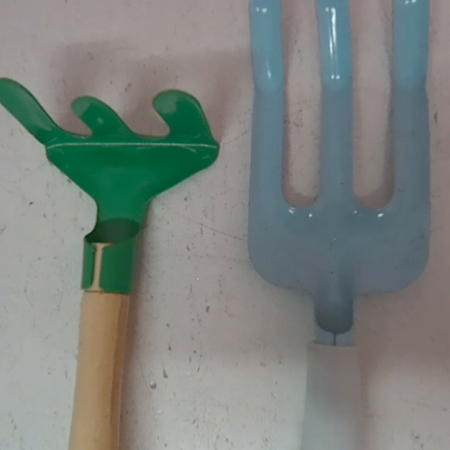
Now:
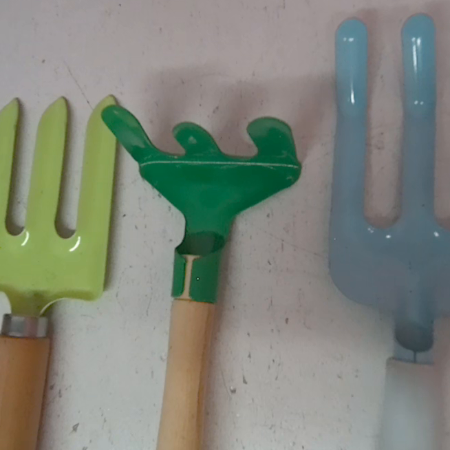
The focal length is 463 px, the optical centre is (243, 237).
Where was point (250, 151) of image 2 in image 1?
[163, 131]
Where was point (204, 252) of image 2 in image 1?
[115, 240]
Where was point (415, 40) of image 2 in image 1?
[329, 11]
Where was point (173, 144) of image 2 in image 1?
[79, 125]
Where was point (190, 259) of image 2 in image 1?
[100, 247]
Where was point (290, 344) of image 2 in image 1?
[212, 333]
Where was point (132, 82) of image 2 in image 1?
[36, 58]
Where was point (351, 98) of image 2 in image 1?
[268, 73]
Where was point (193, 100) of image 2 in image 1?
[104, 77]
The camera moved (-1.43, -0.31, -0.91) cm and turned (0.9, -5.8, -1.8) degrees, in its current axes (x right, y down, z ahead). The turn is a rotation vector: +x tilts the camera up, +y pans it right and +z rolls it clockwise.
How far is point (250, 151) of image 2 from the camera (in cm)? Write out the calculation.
Same point in image 1: (163, 131)
Lens distortion: small, but non-square pixels can throw off triangulation
Depth by eye: about 20.0 cm
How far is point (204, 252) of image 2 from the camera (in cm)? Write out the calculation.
Same point in image 1: (115, 240)
Lens distortion: small
Without the rotation = (115, 240) rotated by (-0.9, 5.8, 1.8) degrees = (164, 244)
Shift in x = 164 - 204 = -40 px
Pixels from centre = 164 - 243 = -79 px
Depth = (focal length * move right - pixels from centre * move ahead) / shift = (463 * (-1.43) - (-79) * (-0.91)) / (-40) = (-662.09 - 71.89) / (-40) = -733.98 / (-40) = 18.3 cm
